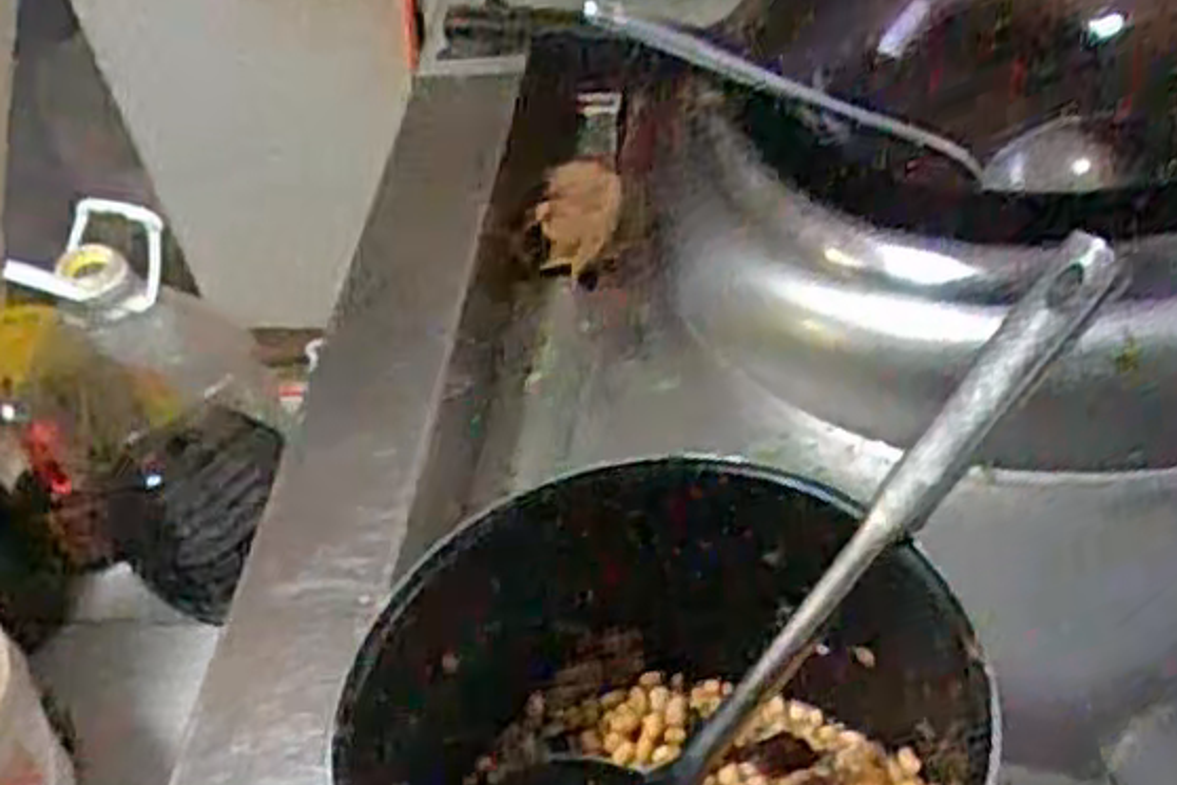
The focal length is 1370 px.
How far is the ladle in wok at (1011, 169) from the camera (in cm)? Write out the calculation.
Opposite edges: (592, 26), (1115, 153)
True size ≈ 32.7 cm
Size in the image = √((1115 − 592)² + (153 − 26)²) = 538 px
Distance from the camera = focal length × true size / size in the image = 1370 × 32.7 / 538 = 83.3 cm
